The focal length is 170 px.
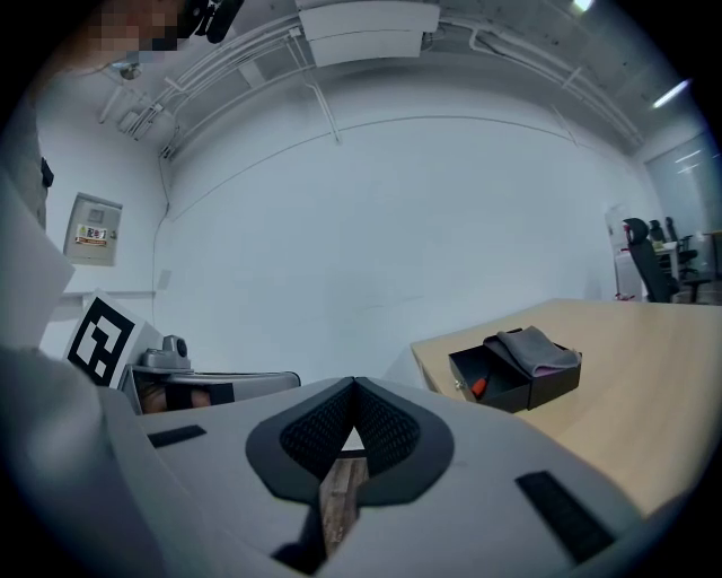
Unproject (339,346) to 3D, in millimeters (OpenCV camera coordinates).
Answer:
(-112, 284, 849)

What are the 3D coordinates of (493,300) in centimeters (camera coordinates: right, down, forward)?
(69.6, 5.3, 76.1)

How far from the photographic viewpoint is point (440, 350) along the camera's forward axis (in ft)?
2.046

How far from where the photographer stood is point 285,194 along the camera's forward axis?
2.919 feet

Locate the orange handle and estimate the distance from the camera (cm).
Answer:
[480,388], 30.6 cm

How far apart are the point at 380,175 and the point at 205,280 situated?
1340mm

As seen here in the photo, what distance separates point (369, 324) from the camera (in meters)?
0.832

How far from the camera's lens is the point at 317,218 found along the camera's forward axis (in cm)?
86.6

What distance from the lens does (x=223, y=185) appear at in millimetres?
955

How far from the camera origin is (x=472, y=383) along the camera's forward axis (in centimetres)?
34.8

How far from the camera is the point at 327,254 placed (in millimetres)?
857

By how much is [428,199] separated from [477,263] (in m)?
0.424

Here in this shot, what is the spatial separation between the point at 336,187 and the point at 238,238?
2.269ft

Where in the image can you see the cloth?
[539, 348]

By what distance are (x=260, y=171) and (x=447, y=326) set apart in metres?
1.499

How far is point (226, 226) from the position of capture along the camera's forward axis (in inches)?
37.07

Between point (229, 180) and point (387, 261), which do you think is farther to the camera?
point (229, 180)

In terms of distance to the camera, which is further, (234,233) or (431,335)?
(234,233)

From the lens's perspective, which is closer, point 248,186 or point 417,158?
point 417,158
